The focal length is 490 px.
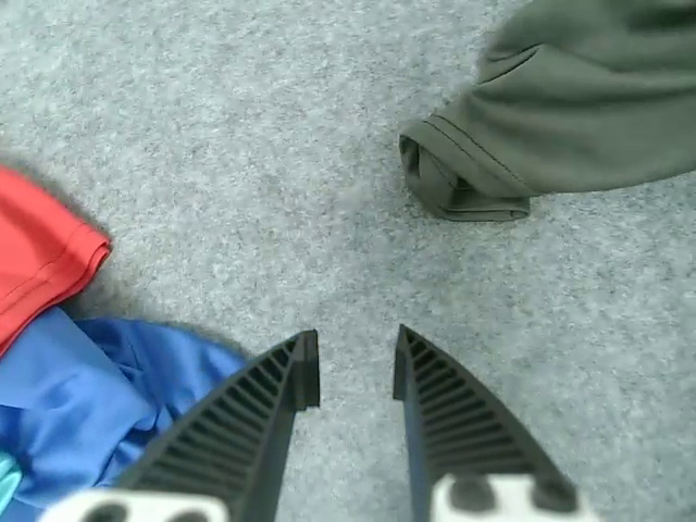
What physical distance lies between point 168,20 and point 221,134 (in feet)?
0.29

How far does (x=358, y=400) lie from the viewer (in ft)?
0.88

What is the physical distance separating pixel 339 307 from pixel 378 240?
44 mm

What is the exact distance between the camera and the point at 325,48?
11.82 inches

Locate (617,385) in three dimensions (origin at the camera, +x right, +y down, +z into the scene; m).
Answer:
(0.139, 0.063, 0.253)

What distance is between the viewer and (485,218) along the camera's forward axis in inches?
10.68

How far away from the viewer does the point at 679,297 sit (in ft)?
0.84

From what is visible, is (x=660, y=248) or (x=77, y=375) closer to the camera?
(x=77, y=375)

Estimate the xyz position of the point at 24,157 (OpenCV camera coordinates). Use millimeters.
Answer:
(-206, -67, 315)

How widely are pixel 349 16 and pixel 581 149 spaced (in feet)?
0.52

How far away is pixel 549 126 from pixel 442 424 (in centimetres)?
20.6

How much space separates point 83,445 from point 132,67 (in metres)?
0.23

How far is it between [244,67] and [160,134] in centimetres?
6.6

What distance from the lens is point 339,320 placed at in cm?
27.5

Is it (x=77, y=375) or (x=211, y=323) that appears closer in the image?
(x=77, y=375)

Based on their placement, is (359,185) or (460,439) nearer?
(460,439)

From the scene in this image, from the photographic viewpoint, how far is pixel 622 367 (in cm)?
25.4

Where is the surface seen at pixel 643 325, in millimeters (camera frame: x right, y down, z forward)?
(154, 33, 256)

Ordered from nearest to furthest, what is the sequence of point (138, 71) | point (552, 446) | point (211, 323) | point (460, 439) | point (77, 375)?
1. point (460, 439)
2. point (77, 375)
3. point (552, 446)
4. point (211, 323)
5. point (138, 71)

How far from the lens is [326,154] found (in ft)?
0.95

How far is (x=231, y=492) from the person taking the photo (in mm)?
79

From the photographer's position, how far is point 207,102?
0.30 metres

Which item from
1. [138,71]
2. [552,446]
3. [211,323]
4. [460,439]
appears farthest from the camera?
[138,71]
